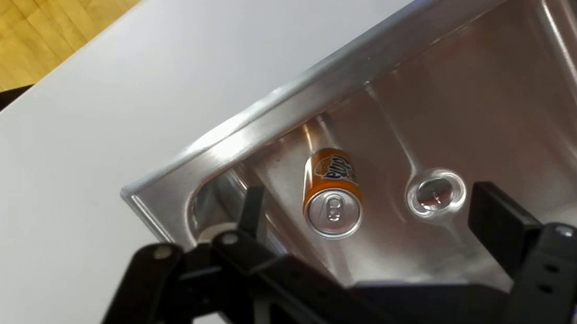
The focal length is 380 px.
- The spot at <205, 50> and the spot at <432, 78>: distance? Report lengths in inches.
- 9.4 in or so.
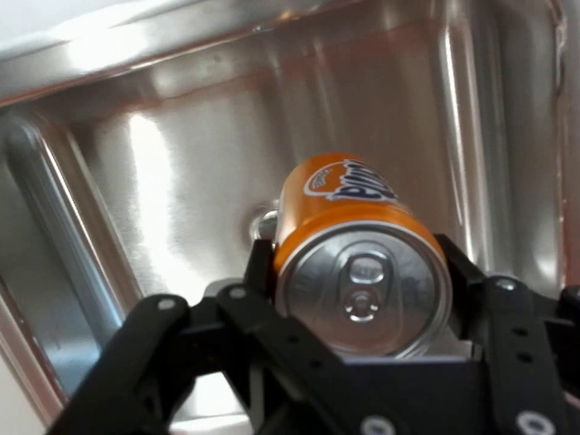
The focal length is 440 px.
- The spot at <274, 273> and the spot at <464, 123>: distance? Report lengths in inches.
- 11.2 in or so.
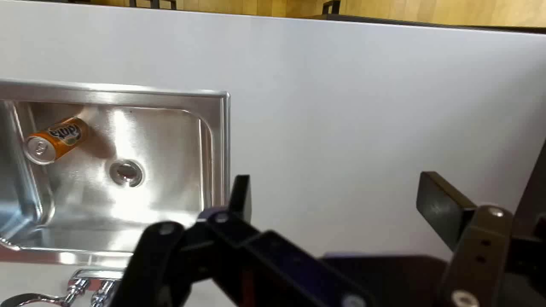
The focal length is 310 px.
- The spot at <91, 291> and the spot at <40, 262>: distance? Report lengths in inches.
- 4.5 in or so.
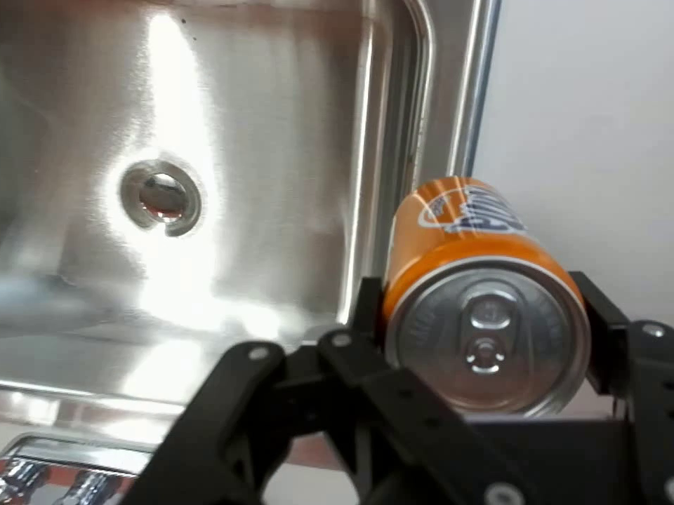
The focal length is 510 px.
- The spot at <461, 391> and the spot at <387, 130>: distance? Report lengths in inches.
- 9.8 in or so.
